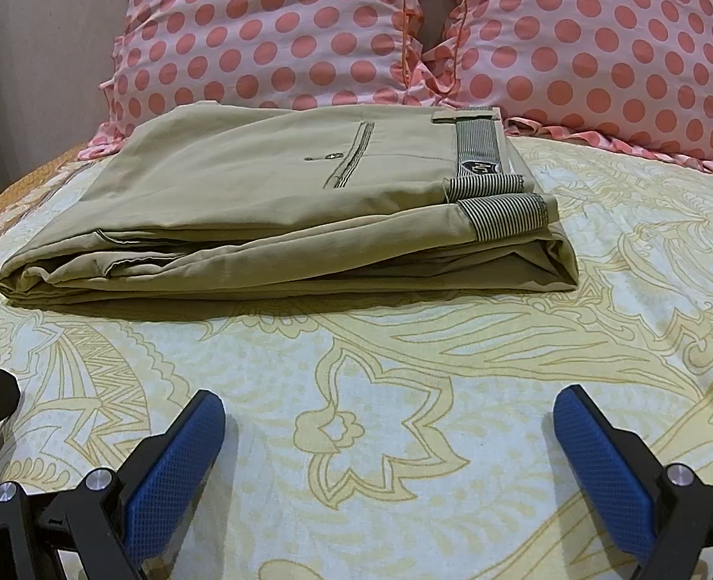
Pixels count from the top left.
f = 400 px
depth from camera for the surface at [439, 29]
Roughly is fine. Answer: 43 centimeters.
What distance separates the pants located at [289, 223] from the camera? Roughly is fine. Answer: 15 centimeters.
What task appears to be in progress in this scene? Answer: Folding or handling a garment.
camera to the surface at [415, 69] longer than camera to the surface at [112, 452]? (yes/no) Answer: Yes.
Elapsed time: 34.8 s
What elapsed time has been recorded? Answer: The recorded elapsed time is 34.8 seconds.
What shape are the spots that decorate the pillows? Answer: The spots are round.
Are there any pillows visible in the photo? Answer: Yes, there are.
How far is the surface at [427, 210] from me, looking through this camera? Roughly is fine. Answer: 15 centimeters.
